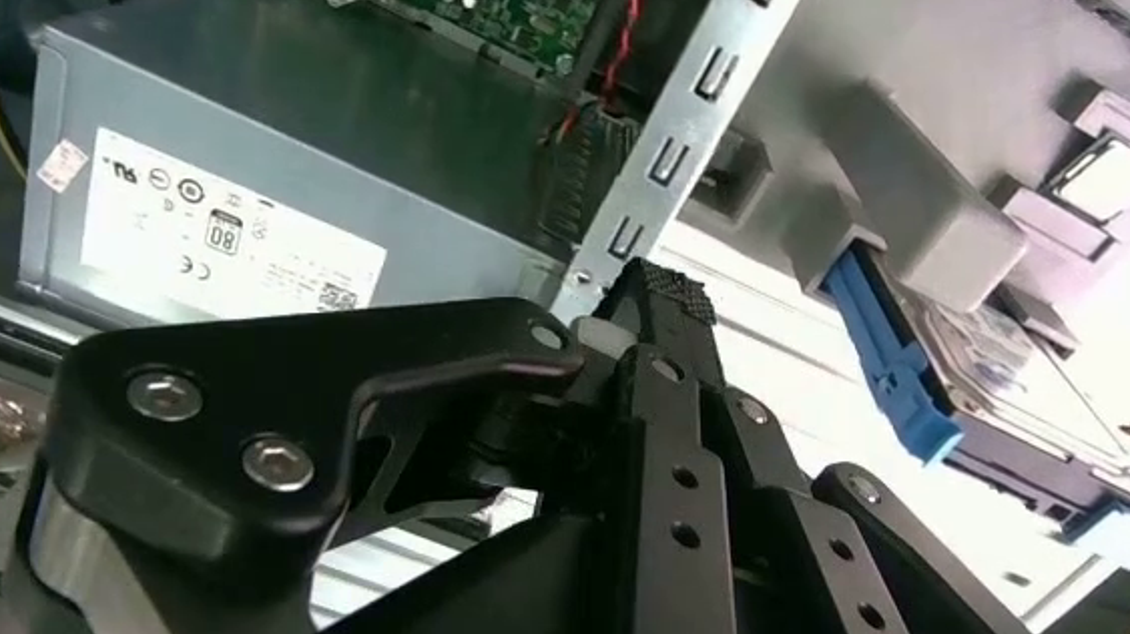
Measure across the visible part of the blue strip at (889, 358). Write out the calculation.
True size ~ 2.2 cm
Opposite edges: (863, 371), (918, 345)
Apparent size = sqrt((918 - 863)**2 + (371 - 345)**2) = 61 px
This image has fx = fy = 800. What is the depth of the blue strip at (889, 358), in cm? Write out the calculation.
Distance = focal length * true size / apparent size = 800 * 2.2 / 61 = 28.9 cm
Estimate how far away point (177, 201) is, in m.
0.210
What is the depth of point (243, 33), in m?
0.237
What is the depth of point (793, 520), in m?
0.096
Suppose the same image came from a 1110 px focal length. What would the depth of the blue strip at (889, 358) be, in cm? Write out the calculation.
Distance = focal length * true size / apparent size = 1110 * 2.2 / 61 = 40.0 cm
